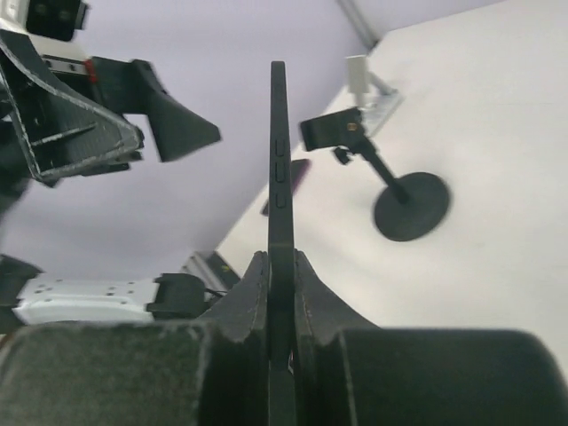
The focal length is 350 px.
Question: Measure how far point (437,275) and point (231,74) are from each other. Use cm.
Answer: 63.9 cm

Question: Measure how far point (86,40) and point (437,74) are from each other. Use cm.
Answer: 66.5 cm

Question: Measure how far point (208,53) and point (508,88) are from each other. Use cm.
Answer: 58.8 cm

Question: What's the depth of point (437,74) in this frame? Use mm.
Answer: 638 mm

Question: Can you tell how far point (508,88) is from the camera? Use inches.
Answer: 19.9 in

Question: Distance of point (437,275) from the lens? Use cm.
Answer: 40.6 cm

